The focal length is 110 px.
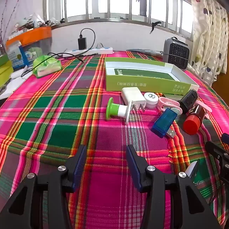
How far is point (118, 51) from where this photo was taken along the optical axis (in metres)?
0.532

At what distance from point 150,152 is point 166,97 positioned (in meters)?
0.127

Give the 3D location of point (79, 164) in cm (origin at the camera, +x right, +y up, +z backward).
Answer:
(-2.9, -4.3, -8.2)

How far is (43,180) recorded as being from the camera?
5.6 centimetres

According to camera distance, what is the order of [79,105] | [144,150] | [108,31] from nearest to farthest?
[144,150] → [79,105] → [108,31]

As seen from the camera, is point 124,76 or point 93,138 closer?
point 93,138

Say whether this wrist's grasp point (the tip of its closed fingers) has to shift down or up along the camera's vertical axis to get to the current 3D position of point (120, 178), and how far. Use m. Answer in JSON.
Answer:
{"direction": "down", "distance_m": 0.025}

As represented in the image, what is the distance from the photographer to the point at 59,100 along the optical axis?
0.191 m

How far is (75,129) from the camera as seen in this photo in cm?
14.3

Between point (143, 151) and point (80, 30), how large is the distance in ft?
2.449

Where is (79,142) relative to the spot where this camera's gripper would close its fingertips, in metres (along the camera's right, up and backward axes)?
(-0.034, 0.006, 0.000)

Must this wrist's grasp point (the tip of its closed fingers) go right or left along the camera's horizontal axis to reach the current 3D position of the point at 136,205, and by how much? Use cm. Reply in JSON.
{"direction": "right", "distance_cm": 3.5}

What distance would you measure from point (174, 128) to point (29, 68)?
600 millimetres

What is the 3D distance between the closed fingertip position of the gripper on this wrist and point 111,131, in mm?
26

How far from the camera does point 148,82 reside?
203 mm

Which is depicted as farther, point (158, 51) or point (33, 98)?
point (158, 51)

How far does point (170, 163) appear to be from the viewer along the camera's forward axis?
0.367ft

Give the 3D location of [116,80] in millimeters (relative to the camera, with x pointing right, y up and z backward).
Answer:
(5, 64, -196)

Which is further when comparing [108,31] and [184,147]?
[108,31]

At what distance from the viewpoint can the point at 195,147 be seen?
0.127 m

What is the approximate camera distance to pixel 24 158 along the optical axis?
0.322 feet

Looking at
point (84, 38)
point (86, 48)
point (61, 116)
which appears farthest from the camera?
point (86, 48)

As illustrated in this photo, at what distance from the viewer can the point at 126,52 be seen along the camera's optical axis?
51.4 cm

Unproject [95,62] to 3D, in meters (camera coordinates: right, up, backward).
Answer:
(-0.066, 0.189, -0.356)

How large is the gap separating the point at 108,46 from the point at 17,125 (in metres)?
0.692

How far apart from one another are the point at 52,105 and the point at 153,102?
181 mm

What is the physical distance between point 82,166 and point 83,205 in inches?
1.65
